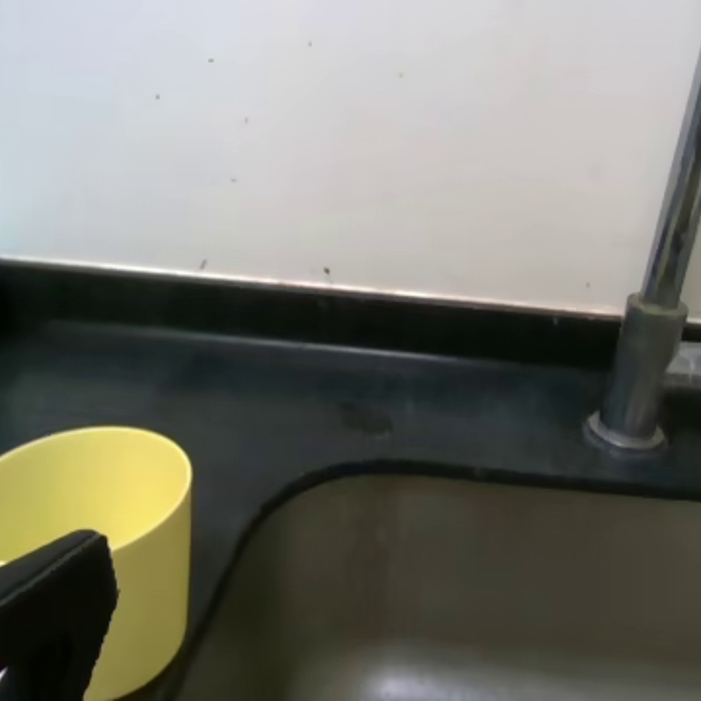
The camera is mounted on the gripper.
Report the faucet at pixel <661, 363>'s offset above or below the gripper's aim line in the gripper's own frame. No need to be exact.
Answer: down by 11 centimeters
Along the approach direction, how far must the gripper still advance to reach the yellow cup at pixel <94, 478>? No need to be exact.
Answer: 13 centimeters
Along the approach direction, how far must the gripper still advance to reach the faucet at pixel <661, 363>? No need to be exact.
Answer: 27 centimeters
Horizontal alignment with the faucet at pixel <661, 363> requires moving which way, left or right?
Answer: right
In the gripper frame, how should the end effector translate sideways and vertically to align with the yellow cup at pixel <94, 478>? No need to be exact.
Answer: left by 14 centimeters / down by 9 centimeters
